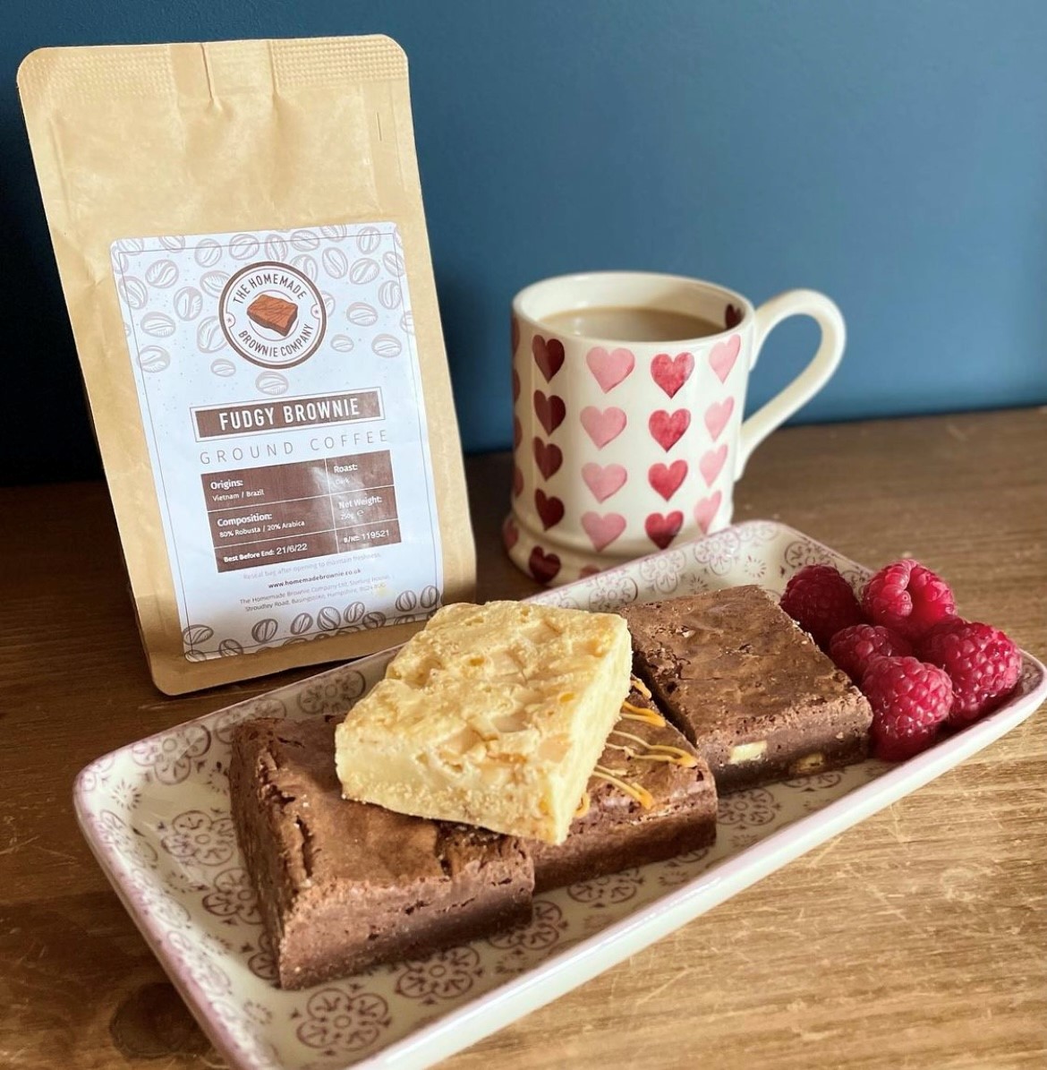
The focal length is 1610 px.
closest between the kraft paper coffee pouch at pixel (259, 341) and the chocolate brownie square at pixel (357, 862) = the chocolate brownie square
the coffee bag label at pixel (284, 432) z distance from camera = 47.3 centimeters
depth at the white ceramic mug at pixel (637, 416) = 50.8 centimeters
